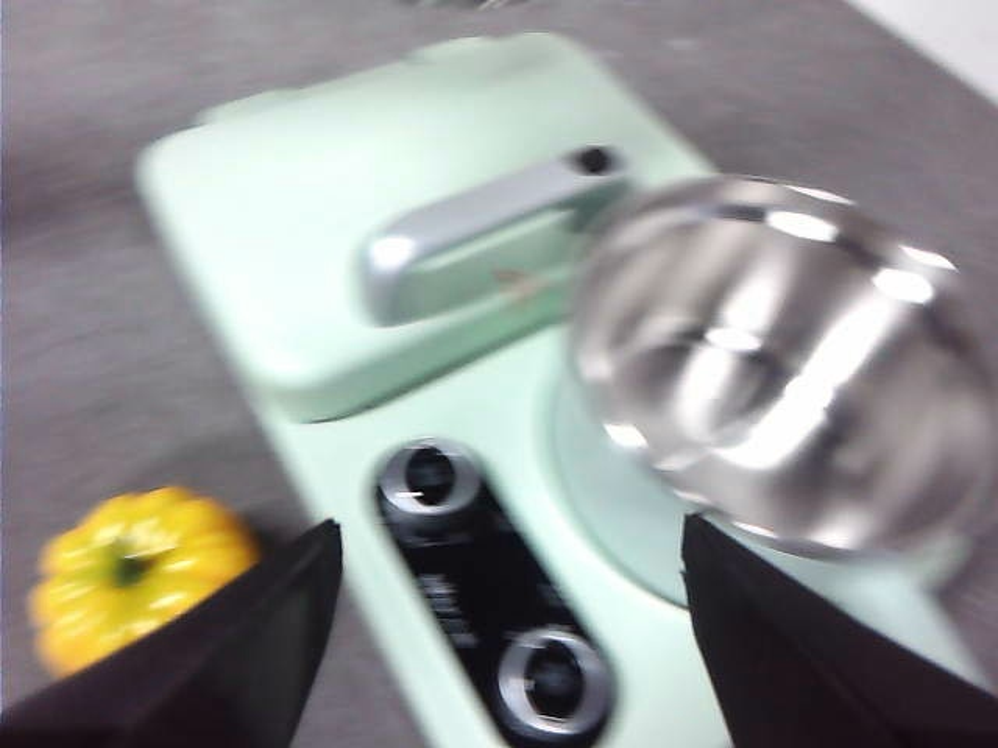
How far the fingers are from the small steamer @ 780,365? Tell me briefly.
Roughly 8.0 inches.
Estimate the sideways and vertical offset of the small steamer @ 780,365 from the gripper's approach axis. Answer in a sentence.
Move 4.3 inches right and 1.2 inches down.
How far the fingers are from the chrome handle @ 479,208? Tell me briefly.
Roughly 7.5 inches.
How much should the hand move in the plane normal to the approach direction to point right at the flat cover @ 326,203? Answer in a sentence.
It's 3.4 inches left and 1.0 inches up in the gripper's frame.
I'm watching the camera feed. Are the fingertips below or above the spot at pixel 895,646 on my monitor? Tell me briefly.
In the image, the fingertips are above the spot at pixel 895,646.
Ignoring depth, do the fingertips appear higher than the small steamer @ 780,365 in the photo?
No.
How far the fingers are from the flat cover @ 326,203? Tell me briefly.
Roughly 9.8 inches.
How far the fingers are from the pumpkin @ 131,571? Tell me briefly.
Roughly 8.3 inches.
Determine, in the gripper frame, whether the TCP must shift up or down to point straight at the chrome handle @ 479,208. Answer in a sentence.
The gripper should go up.
